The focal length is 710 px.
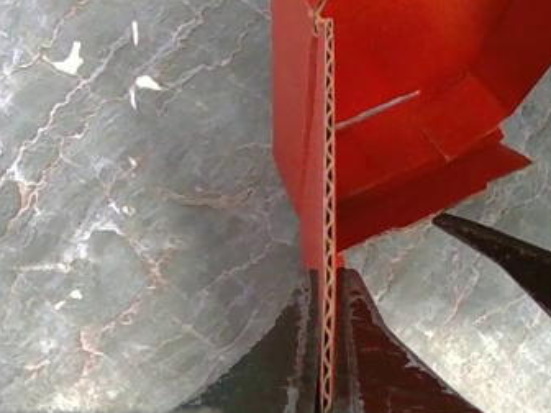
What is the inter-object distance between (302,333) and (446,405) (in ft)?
0.107

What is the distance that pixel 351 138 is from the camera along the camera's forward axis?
0.796 feet

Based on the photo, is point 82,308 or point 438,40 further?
point 82,308

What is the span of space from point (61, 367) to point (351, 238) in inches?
3.98

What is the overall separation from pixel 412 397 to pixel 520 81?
0.163 m

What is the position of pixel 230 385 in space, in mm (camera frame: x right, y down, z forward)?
(-5, 22, 89)

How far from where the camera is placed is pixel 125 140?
237mm

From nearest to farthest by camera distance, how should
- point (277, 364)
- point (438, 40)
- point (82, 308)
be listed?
1. point (277, 364)
2. point (438, 40)
3. point (82, 308)

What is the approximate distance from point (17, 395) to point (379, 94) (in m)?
0.150

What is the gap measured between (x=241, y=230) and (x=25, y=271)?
69 mm

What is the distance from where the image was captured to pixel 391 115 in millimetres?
244

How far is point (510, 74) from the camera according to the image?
222 mm

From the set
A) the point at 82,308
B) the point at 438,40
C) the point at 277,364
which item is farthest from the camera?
the point at 82,308

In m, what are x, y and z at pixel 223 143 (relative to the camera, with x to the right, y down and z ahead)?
(-0.017, -0.021, 0.241)

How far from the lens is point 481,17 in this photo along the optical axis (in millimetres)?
200

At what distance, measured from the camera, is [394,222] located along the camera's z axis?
0.232 meters

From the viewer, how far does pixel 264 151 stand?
24.2 cm

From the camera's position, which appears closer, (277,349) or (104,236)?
(277,349)

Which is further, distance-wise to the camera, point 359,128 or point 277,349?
point 359,128

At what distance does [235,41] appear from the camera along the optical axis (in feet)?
0.796

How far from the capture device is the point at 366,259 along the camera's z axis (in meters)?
0.245

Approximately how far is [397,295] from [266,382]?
0.530 ft

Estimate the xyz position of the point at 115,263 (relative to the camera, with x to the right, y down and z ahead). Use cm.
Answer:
(-5.1, 1.8, 23.5)
